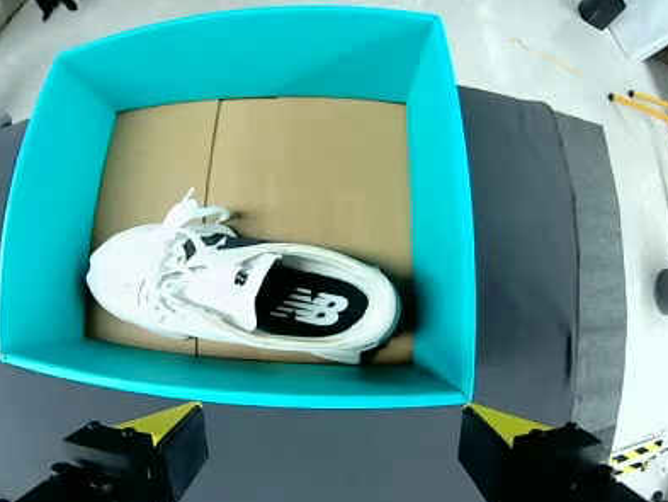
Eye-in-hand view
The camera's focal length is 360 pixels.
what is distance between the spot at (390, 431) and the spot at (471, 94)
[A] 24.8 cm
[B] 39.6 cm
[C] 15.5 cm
B
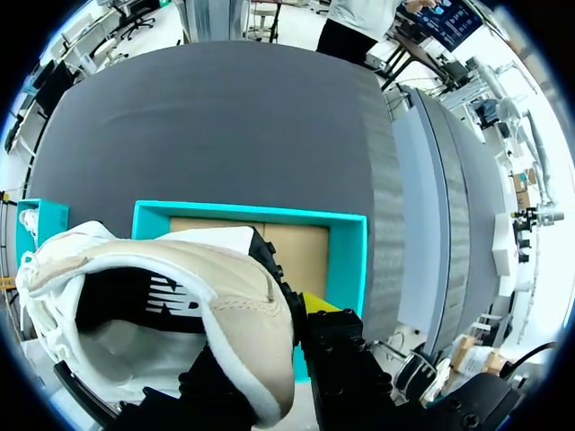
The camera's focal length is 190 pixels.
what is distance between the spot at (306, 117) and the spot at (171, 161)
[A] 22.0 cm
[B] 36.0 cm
B
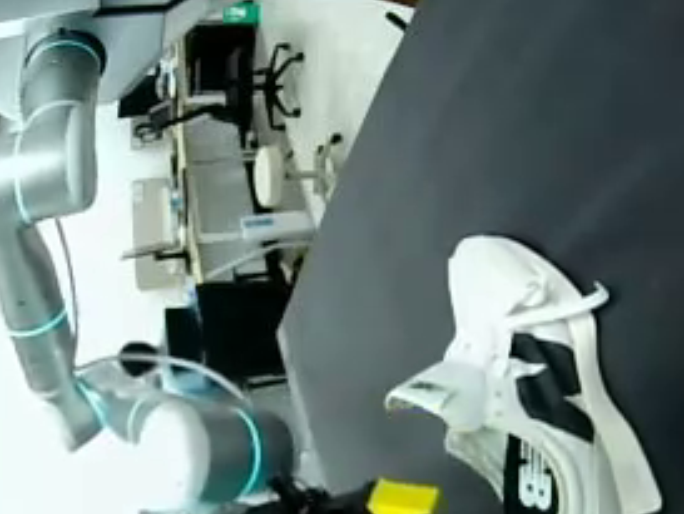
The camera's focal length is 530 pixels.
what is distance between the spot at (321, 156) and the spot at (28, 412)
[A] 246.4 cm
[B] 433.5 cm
A
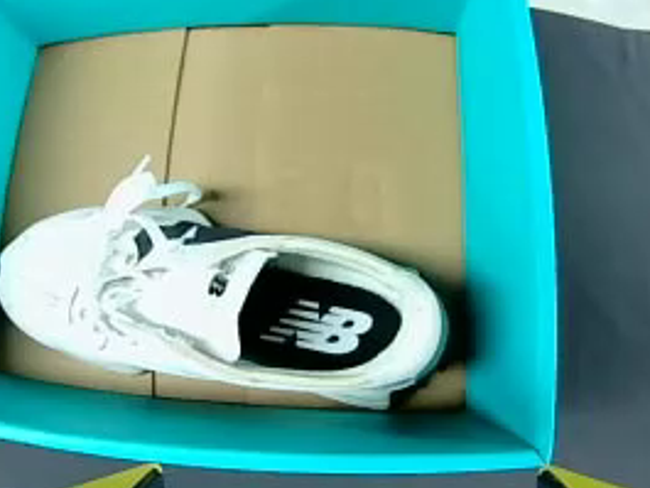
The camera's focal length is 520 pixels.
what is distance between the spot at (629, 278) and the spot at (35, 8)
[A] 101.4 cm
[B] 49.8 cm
B
